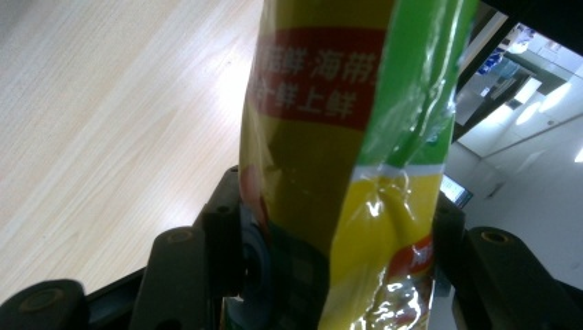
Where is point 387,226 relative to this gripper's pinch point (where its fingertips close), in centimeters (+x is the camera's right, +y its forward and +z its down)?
(1.2, -4.9, 0.6)

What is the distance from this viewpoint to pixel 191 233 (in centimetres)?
6.8

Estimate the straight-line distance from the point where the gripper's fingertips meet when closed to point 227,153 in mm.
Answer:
334

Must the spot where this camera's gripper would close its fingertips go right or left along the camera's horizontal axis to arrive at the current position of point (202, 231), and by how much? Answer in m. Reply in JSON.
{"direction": "left", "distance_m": 0.029}

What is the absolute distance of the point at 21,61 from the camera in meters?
0.164

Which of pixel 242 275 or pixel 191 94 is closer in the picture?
pixel 242 275

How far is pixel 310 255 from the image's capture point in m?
0.062

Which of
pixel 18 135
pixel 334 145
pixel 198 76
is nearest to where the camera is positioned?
pixel 334 145

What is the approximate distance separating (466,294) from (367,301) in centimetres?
2.4

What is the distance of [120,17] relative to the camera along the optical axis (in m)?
0.188

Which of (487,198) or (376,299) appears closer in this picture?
(376,299)

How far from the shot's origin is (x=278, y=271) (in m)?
0.068

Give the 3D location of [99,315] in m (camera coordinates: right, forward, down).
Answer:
(-0.039, 0.061, 0.031)

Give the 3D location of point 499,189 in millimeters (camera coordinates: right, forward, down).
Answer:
(2169, 3082, 253)

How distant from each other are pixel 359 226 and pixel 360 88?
2.7cm

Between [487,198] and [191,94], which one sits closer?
[191,94]

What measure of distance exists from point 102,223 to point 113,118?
138mm

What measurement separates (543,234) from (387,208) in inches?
130.06

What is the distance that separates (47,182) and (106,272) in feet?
0.690

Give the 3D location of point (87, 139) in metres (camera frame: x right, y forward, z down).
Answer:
(-0.158, 0.230, -0.020)

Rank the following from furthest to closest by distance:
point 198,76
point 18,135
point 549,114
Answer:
point 549,114 → point 198,76 → point 18,135

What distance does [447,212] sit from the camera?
7.6 cm

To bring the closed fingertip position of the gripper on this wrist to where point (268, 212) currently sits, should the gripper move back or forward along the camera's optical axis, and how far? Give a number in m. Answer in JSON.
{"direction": "back", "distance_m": 0.046}

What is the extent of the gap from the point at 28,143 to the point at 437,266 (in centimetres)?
24.7

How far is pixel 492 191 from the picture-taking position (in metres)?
3.133

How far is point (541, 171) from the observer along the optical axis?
2834mm

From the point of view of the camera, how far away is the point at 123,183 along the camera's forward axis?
298 millimetres
